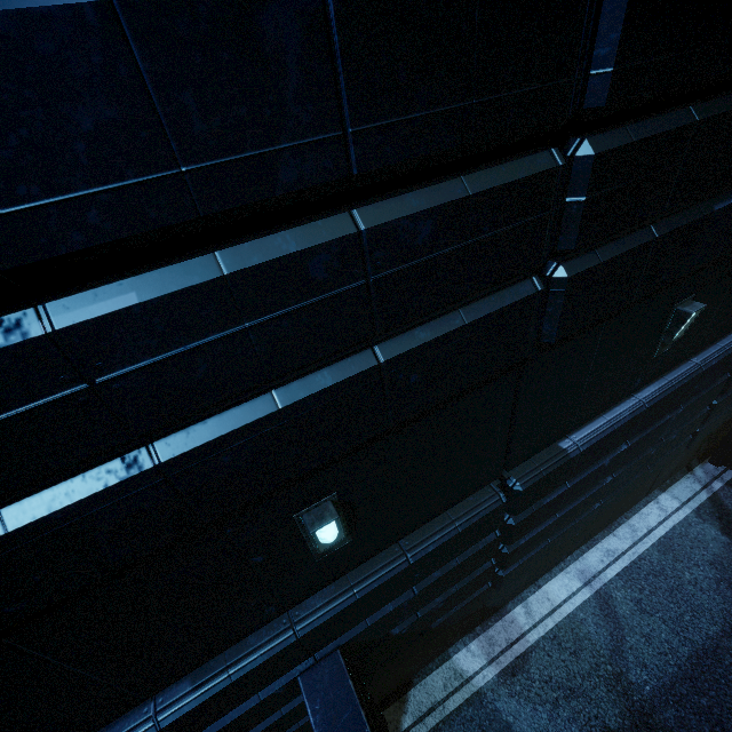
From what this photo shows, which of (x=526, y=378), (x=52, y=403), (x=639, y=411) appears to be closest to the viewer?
(x=52, y=403)

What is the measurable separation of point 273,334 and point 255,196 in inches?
28.0

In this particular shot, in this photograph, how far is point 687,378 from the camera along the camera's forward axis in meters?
6.16

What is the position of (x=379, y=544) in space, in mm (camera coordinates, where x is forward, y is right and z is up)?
(4332, 156, -2119)

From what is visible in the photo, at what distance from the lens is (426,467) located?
3.95 metres

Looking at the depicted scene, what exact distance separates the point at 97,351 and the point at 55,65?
105 centimetres

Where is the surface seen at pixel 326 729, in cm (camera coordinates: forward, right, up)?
(412, -44, -409)

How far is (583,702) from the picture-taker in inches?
295

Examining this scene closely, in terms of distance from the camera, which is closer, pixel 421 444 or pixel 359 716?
pixel 421 444

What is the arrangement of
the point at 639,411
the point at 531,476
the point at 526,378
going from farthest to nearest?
1. the point at 639,411
2. the point at 531,476
3. the point at 526,378

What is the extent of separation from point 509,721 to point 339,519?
7.74m

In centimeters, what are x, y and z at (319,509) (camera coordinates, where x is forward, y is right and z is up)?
(335, -42, -131)

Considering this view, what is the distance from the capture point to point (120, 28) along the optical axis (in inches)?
47.9

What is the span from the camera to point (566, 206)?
2.77 m

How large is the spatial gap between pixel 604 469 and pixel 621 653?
16.3 feet

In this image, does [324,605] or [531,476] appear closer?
[324,605]

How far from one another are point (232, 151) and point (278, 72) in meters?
0.35

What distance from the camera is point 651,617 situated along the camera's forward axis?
332 inches

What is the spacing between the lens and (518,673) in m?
8.00

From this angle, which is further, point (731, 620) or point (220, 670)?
point (731, 620)

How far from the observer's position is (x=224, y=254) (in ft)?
5.85

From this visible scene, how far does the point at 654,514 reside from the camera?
33.3 ft

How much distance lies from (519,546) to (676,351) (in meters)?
4.07
